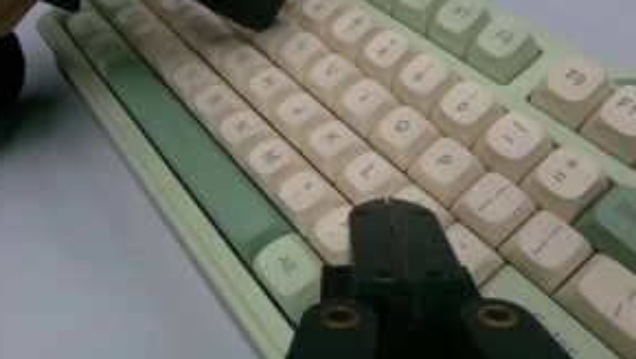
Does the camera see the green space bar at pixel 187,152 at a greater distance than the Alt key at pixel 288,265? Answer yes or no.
Yes.

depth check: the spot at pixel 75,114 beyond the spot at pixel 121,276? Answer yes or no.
Yes.

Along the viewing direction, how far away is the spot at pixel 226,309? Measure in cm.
16.1

